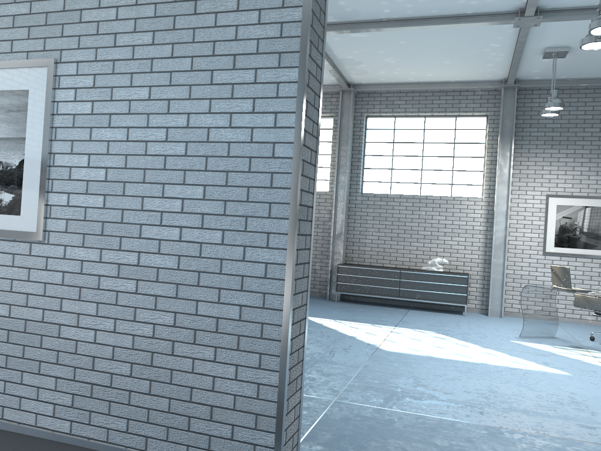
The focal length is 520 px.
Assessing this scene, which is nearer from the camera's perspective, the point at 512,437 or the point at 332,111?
the point at 512,437

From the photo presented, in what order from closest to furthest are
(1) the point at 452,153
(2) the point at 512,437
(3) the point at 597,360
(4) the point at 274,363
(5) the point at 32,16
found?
(4) the point at 274,363 → (5) the point at 32,16 → (2) the point at 512,437 → (3) the point at 597,360 → (1) the point at 452,153

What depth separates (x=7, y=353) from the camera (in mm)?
2942

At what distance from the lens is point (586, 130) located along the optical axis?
8.63 metres

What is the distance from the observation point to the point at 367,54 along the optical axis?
798cm

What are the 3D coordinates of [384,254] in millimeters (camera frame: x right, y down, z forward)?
(1541, 535, 9589)

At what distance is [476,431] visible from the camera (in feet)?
11.3

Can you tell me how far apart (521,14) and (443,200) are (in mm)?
3736

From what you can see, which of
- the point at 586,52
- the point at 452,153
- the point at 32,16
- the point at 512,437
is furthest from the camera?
the point at 452,153

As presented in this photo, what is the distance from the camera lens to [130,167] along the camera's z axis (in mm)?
2726

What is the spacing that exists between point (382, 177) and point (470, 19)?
3876 millimetres

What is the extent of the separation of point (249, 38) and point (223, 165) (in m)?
0.63

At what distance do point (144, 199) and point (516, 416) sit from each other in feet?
9.94

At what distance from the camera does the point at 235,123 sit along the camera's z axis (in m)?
2.55

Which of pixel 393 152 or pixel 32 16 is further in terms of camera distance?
pixel 393 152

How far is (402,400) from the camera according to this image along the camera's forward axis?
399 centimetres

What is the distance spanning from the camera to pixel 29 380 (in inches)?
114

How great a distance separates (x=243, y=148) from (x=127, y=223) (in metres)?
0.75

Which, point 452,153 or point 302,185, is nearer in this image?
point 302,185

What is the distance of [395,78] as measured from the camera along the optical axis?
910cm

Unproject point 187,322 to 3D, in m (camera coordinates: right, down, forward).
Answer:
(-0.56, 0.48, 2.60)

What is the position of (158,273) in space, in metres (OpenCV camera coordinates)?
(-0.73, 0.24, 2.66)

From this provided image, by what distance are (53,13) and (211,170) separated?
135 centimetres
